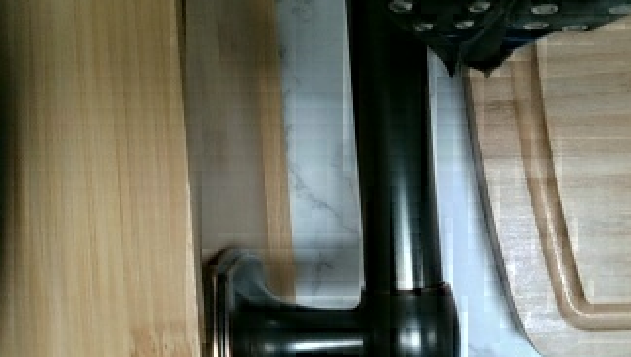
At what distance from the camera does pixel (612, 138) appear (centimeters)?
20.6cm.
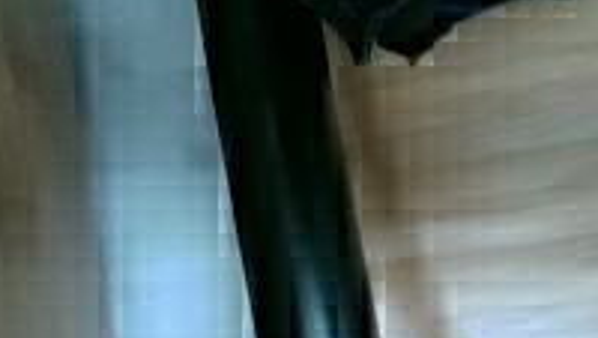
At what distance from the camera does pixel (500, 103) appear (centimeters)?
21.5cm.
